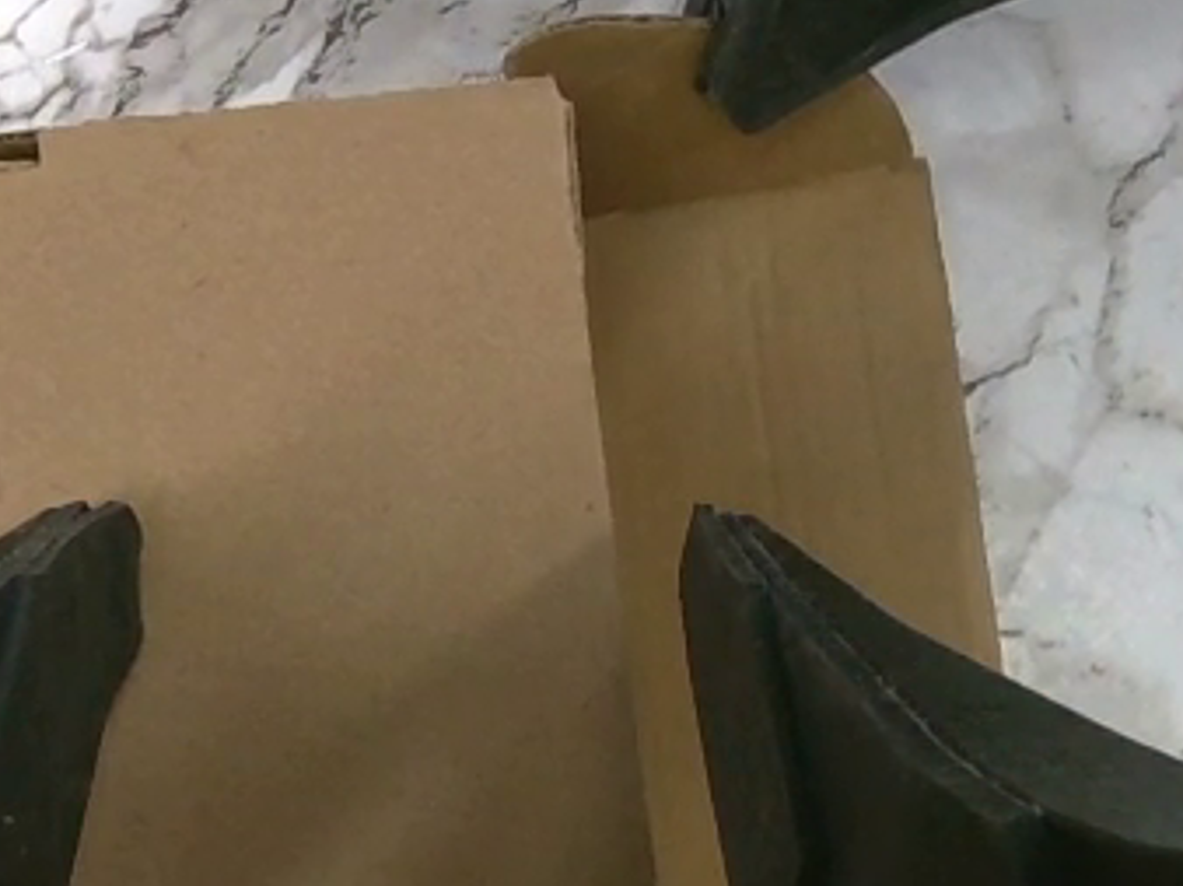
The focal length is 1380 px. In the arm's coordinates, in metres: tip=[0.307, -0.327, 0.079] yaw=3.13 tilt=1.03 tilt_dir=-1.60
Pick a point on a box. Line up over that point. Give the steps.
Box: at (414, 369)
Spot straight below the gripper: (398, 545)
Offset right in the picture ≈ 0.002 m
Offset up in the picture ≈ 0.019 m
Picture right, in the arm's axes = (cos(yaw), sin(yaw)) = (cos(3.13), sin(3.13)) = (-1.000, 0.012)
Picture up, in the arm's axes = (-sin(yaw), cos(yaw)) = (-0.012, -1.000)
Move = offset right · picture right + offset up · picture up = 0.002 · (-1.000, 0.012) + 0.019 · (-0.012, -1.000) = (-0.002, -0.019) m
New position = tip + move = (0.307, -0.327) + (-0.002, -0.019) = (0.305, -0.346) m
Distance to move = √((-0.002)² + (-0.019)²) = 0.019 m
Lined up before the move (within 0.02 m)? 0.019 < 0.02, so yes
